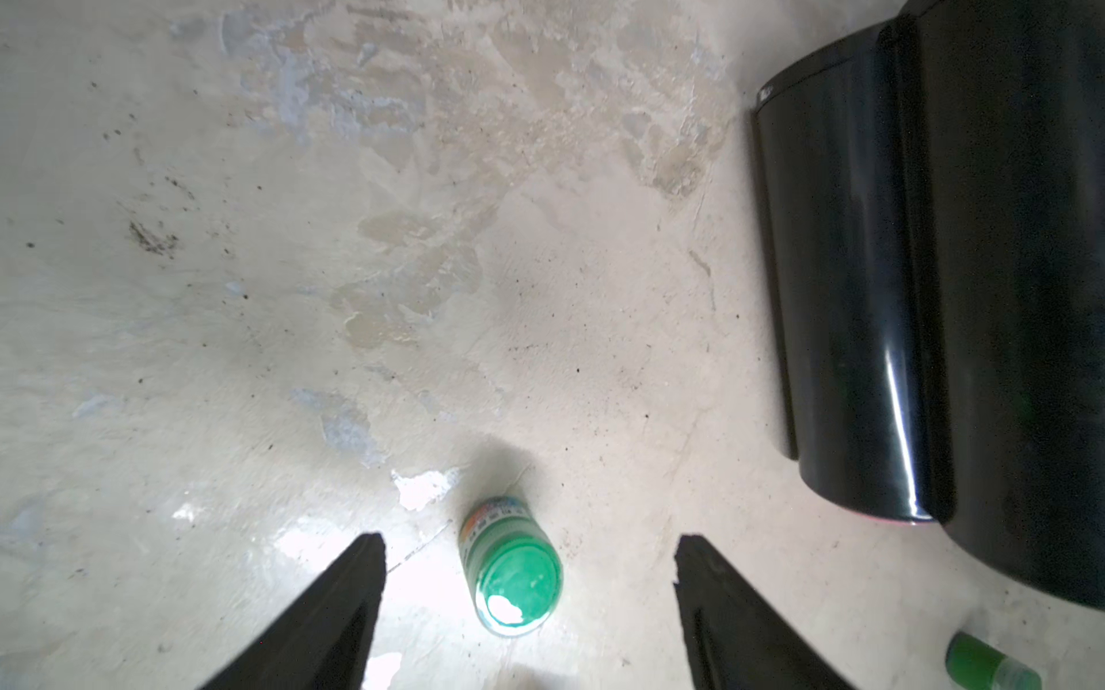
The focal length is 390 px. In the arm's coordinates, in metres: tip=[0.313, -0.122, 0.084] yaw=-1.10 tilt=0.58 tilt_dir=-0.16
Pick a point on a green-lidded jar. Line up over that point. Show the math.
Green-lidded jar: at (508, 554)
Spot straight below the gripper: (475, 465)
Gap right in the image: about 0.003 m
Gap up in the image: about -0.020 m
Image right, in the arm's axes = (cos(yaw), sin(yaw)) = (cos(-1.10), sin(-1.10)) = (0.454, -0.891)
Image up, in the arm's axes = (-sin(yaw), cos(yaw)) = (0.891, 0.454)
Move = gap right * image right + gap up * image up = 0.003 * (0.454, -0.891) + (-0.020) * (0.891, 0.454) = (-0.016, -0.012) m
New position = tip + move = (0.313, -0.122) + (-0.016, -0.012) = (0.297, -0.134) m
Distance to move = sqrt((-0.016)^2 + (-0.012)^2) = 0.02000 m
Lined up to begin with (within 0.02 m)? 0.02000 >= 0.02, so no
